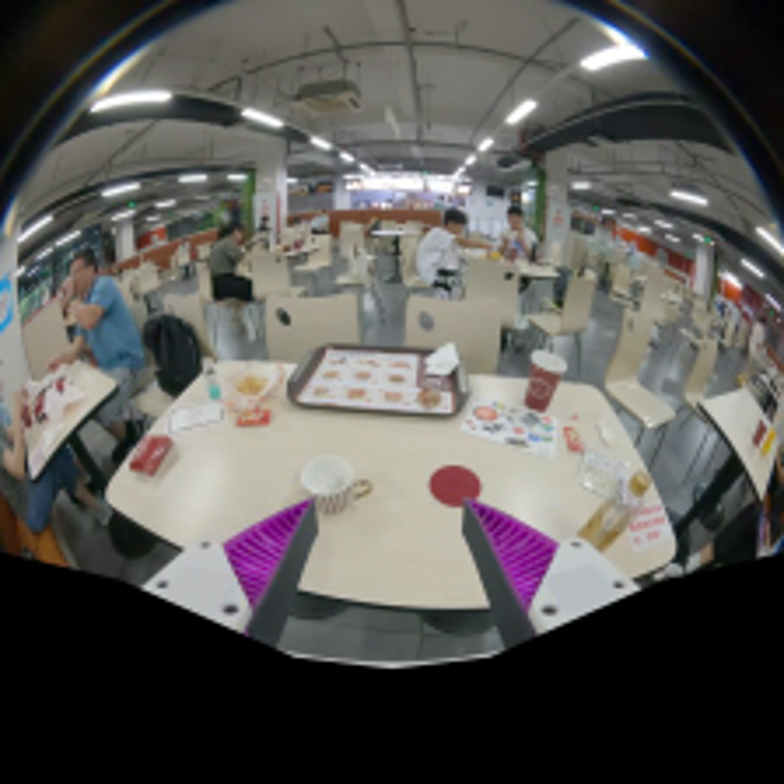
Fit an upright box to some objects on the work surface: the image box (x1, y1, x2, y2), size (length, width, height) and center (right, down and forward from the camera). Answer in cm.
white striped mug: [301, 455, 374, 514], [9.5, 8.3, 6.0], [-9.2, 14.9, 45.4] cm

